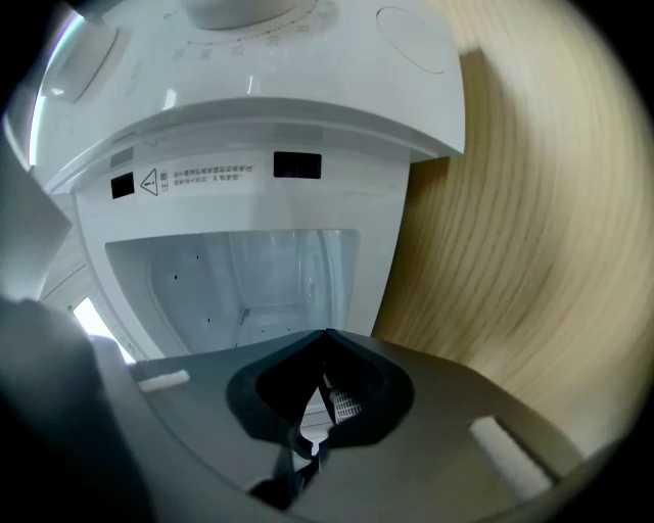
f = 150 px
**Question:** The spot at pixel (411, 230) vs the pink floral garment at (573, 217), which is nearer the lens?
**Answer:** This image doesn't seem to have a pink floral garment in it.

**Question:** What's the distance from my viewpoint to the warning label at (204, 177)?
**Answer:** about 5.4 cm

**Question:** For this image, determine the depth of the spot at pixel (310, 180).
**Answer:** about 6.7 cm

